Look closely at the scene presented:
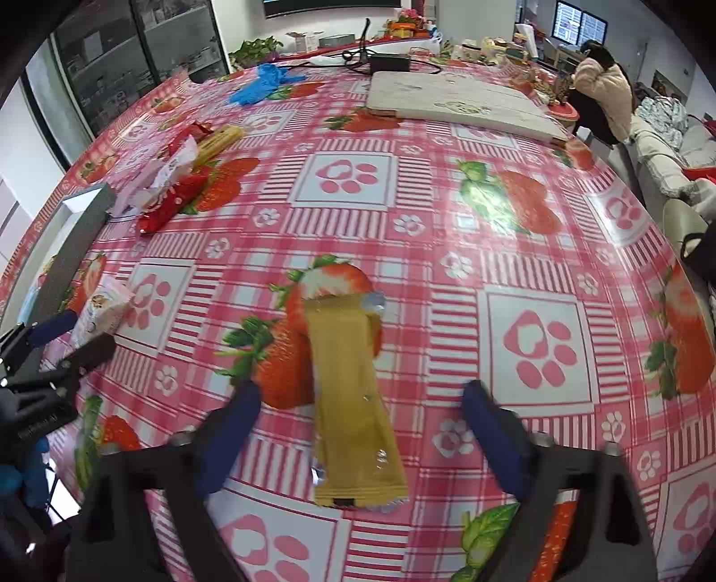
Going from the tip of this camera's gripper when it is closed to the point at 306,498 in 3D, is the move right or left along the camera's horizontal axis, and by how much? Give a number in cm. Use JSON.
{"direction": "left", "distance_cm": 2.5}

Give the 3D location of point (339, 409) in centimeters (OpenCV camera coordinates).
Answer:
(-0.8, 4.1, 10.4)

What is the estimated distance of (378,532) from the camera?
89 mm

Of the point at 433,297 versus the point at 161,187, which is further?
the point at 161,187

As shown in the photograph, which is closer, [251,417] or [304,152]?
[251,417]

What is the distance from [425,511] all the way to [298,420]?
7.1 cm

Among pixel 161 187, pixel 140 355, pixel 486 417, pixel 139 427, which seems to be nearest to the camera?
pixel 486 417

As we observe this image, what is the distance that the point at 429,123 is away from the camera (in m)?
0.237

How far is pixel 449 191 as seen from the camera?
0.180 metres

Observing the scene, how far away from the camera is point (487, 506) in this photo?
9.1 centimetres

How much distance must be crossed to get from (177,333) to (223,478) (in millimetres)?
107

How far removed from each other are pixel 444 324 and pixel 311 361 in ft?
0.224

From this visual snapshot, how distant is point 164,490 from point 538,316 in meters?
0.177

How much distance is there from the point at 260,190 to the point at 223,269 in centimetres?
7.5

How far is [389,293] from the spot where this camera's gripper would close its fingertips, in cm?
4.8

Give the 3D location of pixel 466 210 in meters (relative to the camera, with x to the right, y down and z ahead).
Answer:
(0.072, -0.065, 0.170)

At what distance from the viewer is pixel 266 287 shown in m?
0.151

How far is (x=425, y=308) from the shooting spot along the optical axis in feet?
0.457

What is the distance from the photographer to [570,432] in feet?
0.329

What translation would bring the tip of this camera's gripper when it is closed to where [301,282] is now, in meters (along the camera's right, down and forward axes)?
(-0.034, -0.050, 0.022)

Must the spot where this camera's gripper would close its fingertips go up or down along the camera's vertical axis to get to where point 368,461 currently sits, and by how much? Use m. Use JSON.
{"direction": "down", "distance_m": 0.025}

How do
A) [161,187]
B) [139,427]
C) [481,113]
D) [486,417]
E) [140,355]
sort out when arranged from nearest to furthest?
1. [486,417]
2. [139,427]
3. [140,355]
4. [161,187]
5. [481,113]

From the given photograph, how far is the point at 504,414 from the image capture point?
8.1cm

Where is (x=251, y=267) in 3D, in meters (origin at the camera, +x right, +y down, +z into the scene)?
(-0.066, -0.024, 0.158)

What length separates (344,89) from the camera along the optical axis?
29.8 centimetres

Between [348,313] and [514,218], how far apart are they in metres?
0.138

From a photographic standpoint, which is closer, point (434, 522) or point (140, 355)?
point (434, 522)
